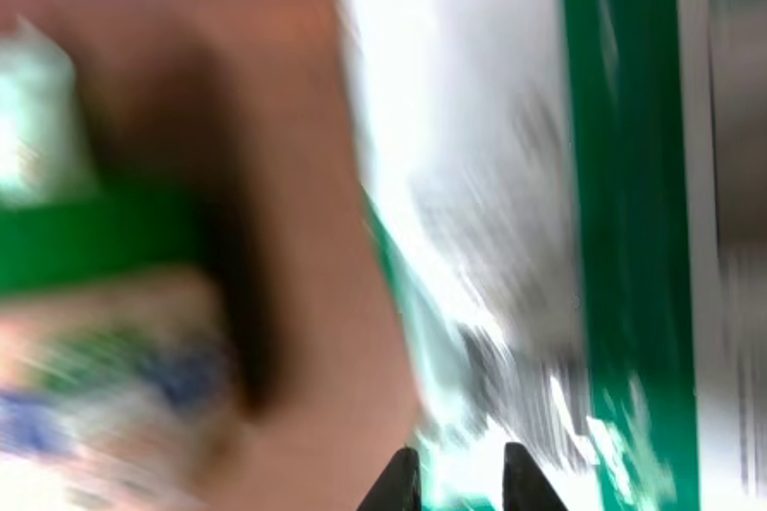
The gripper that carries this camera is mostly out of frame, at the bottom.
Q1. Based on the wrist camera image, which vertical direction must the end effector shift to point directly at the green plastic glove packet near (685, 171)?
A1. up

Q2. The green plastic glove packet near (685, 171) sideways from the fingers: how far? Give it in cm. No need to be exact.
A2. right 4 cm

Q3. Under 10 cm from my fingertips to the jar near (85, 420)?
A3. yes

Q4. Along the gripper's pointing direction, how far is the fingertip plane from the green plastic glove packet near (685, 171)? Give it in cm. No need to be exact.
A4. roughly 4 cm

